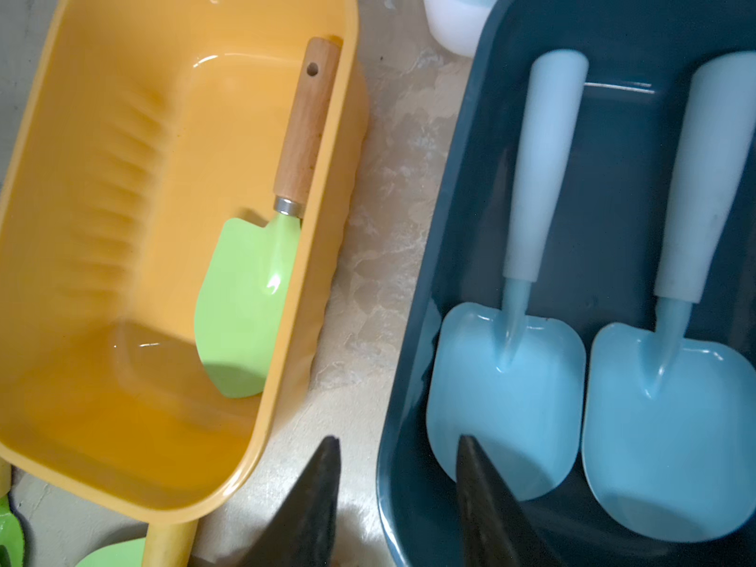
> Picture a shutter sliding up over the image from the bottom. Which gets covered first: the wooden handle at (322, 54) or the light blue shovel at (672, 433)?
the light blue shovel
> When the wooden handle at (322, 54) is spotted after the light blue shovel at (672, 433) during a straight side-to-side glance across the photo, toward which side, right or left, is the glance moving?
left
> Tapping the light blue shovel at (672, 433) on its left side as the camera sees it: will that move the light blue shovel at (672, 433) away from the wooden handle at (322, 54)?
yes
